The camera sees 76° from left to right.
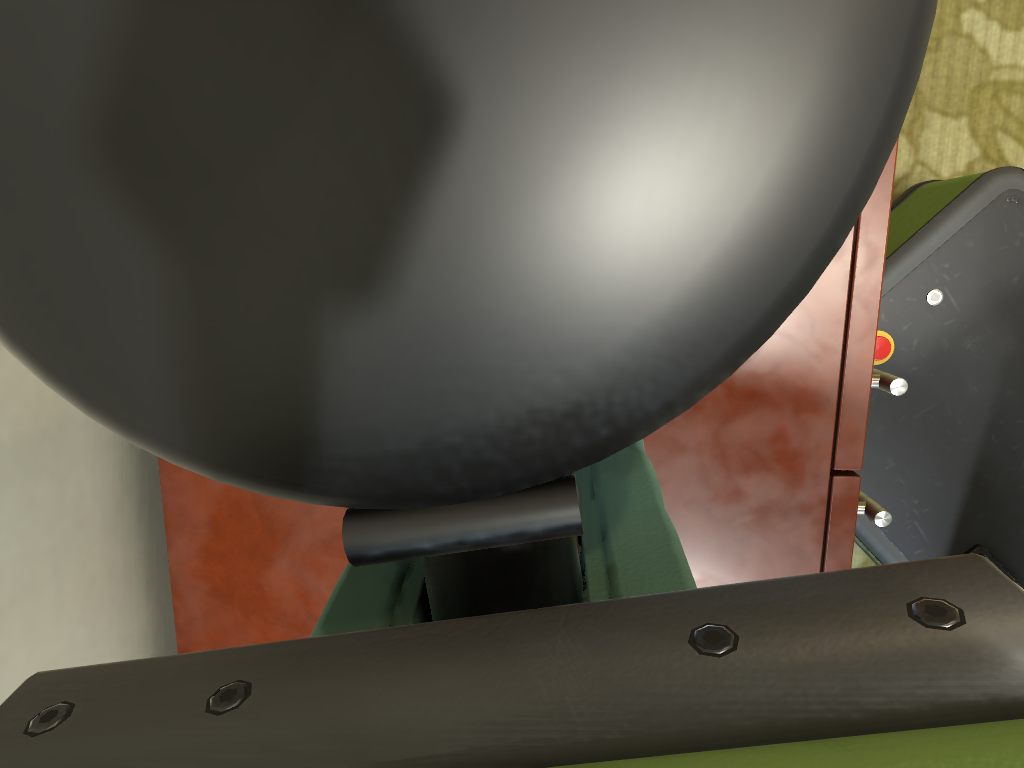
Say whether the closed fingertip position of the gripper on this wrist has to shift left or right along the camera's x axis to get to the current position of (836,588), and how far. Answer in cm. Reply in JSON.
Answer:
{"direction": "right", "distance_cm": 2.9}

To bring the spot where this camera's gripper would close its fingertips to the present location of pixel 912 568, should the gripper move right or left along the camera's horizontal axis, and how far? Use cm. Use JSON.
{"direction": "right", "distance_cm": 3.7}

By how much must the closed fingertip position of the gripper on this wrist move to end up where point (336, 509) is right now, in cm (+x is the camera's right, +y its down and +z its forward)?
(-11.9, 6.9, 24.6)

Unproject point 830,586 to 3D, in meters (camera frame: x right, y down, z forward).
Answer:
(0.033, 0.021, 0.068)

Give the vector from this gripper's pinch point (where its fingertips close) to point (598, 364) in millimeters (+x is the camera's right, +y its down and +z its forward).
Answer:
(5, -16, -116)

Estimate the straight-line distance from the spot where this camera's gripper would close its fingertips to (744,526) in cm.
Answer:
28.0

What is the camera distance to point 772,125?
63 mm

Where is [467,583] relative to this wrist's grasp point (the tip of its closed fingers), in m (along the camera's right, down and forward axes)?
(-0.011, 0.014, -0.094)

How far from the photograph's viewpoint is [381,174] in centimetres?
6.4

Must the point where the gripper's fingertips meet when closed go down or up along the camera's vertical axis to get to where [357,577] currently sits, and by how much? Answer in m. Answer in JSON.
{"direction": "down", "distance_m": 0.018}

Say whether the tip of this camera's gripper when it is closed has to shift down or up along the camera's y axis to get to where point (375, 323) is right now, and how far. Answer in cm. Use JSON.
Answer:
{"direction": "up", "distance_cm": 2.0}

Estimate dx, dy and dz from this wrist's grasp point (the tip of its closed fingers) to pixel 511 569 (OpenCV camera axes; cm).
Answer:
(-0.5, 1.2, -9.5)

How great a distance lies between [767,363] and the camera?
1.293 feet

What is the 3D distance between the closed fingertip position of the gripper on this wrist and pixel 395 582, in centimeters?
8.7

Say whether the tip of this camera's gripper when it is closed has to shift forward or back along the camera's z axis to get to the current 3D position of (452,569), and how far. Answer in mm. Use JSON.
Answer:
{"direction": "back", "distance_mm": 93}

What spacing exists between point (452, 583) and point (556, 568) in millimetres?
15

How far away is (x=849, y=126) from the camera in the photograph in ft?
0.212

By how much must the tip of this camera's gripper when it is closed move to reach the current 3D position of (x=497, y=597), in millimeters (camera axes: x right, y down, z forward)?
(-6, 16, -95)
